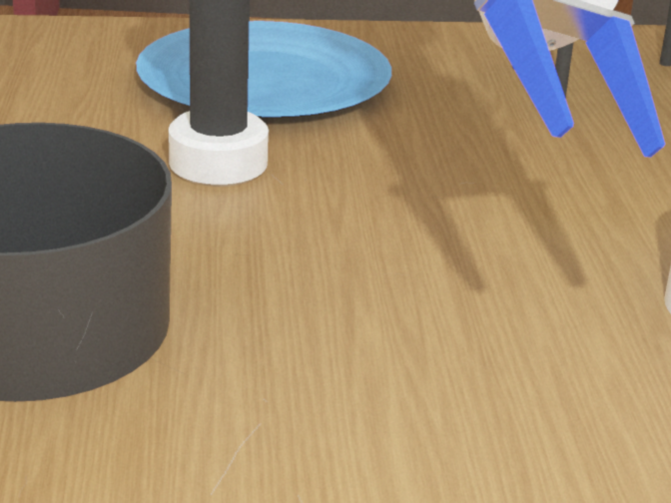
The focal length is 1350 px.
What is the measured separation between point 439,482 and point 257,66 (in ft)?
1.887

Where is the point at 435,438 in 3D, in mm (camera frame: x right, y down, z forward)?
(55, 102, 736)

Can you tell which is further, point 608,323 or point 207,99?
point 207,99

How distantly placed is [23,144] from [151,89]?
30.7 cm

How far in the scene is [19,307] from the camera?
2.346 feet

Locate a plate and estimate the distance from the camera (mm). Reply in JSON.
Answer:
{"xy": [280, 69], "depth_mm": 1185}

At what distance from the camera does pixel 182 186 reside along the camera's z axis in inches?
38.85

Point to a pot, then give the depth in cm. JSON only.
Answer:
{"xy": [29, 297], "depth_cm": 71.3}

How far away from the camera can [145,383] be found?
767 millimetres

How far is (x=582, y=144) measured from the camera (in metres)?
1.085

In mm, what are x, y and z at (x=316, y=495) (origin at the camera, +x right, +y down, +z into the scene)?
(-10, 125, 689)

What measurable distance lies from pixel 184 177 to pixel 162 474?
0.339 m

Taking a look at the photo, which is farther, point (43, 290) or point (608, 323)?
point (608, 323)

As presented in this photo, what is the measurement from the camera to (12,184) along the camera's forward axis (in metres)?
0.857

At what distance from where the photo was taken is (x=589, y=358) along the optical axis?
81.3 centimetres

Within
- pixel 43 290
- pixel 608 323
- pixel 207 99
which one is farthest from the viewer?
pixel 207 99

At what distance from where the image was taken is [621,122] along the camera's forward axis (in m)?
1.127

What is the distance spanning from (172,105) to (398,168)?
210 millimetres

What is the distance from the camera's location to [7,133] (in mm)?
840
